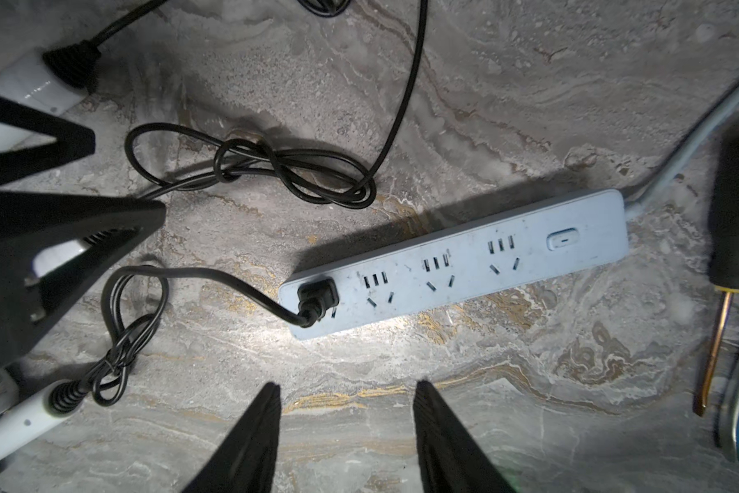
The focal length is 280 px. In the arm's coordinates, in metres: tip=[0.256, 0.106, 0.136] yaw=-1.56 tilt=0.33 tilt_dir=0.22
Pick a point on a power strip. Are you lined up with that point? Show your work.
Power strip: at (479, 265)
Going straight down, the gripper lands at: (361, 296)
Gap right in the image ≈ 0.078 m
Gap up in the image ≈ 0.023 m
Image right, in the arm's axes = (cos(yaw), sin(yaw)) = (cos(-1.56), sin(-1.56)) = (0.011, -1.000)
Image up, in the arm's axes = (-sin(yaw), cos(yaw)) = (1.000, 0.011)
Move = gap right · image right + gap up · image up = 0.078 · (0.011, -1.000) + 0.023 · (1.000, 0.011) = (0.024, -0.078) m
Target = tip + move = (0.256, 0.106) + (0.024, -0.078) = (0.280, 0.028) m
Length of the move = √(0.024² + (-0.078)²) = 0.082 m
Lined up (within 0.02 m)? 0.082 ≥ 0.02, so no
